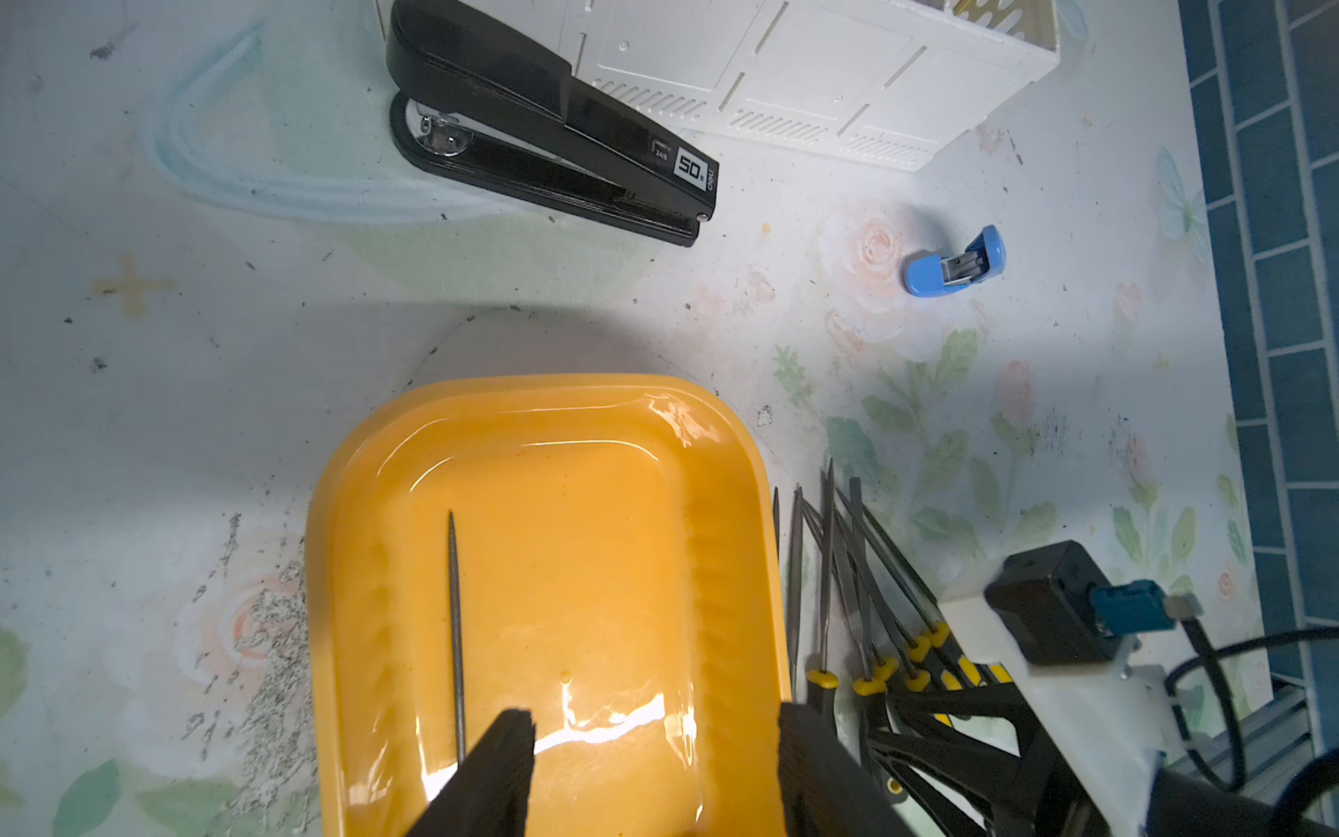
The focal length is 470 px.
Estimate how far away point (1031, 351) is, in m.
0.361
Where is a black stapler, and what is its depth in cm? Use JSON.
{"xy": [499, 123], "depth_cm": 19.0}
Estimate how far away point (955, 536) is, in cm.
32.2
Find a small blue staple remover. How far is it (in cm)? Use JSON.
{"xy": [936, 277], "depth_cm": 31.3}
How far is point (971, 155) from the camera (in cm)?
35.0
